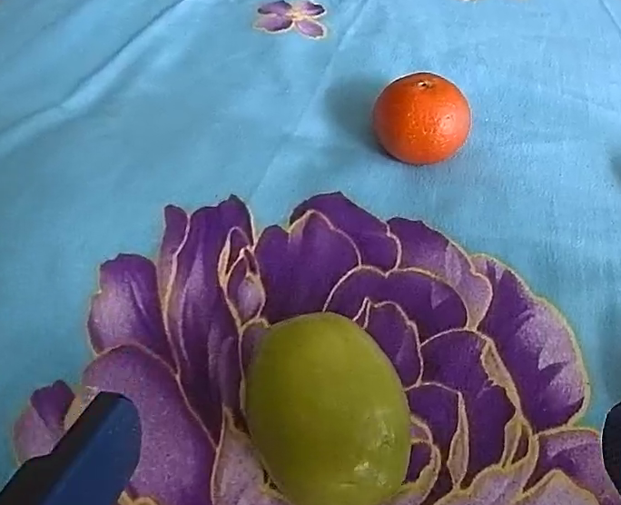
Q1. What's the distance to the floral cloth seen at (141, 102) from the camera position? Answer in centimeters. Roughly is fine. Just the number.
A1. 23

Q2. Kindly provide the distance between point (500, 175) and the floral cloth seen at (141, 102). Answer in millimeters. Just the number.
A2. 155

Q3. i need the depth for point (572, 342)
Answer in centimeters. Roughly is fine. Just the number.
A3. 16

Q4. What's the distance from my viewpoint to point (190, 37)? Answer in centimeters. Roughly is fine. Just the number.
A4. 26

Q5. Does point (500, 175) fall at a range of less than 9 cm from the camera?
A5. no

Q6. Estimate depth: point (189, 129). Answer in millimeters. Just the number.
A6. 217

